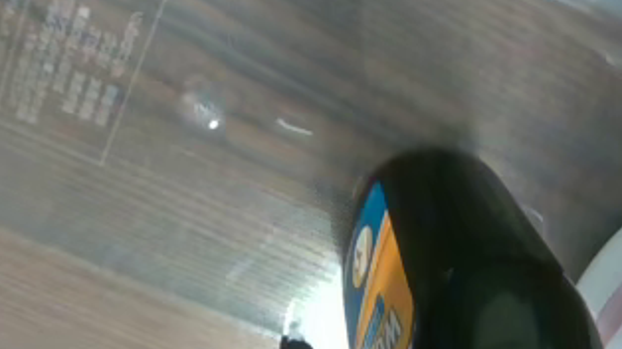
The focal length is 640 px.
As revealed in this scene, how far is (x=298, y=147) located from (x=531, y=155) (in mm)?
57

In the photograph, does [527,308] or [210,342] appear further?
[210,342]

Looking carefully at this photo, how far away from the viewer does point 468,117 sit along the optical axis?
16.1 cm

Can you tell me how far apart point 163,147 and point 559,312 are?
0.310ft

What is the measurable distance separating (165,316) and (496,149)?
0.10 m

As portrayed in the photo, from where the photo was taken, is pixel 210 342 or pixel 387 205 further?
pixel 210 342

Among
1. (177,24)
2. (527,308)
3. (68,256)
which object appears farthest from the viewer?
(68,256)

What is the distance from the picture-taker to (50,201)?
0.16 metres

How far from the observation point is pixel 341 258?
174mm

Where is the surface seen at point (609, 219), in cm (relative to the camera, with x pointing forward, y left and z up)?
(17.5, -7.5, -1.1)

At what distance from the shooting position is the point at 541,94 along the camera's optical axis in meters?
0.16

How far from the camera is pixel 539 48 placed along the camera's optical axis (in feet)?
0.51

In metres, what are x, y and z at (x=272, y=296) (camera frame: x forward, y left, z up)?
(0.177, 0.011, -0.033)

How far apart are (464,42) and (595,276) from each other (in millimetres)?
66

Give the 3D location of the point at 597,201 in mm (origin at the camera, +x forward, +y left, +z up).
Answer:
(173, -71, -6)

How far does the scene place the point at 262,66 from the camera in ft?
0.49

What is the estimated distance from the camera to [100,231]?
164 mm

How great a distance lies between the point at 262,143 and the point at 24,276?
0.249ft

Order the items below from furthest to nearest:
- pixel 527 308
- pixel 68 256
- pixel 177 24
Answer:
pixel 68 256 → pixel 177 24 → pixel 527 308

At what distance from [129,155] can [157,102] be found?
16 mm

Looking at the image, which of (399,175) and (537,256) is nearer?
(537,256)

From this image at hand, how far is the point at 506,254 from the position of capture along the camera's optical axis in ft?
0.37

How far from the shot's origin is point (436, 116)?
6.28 inches
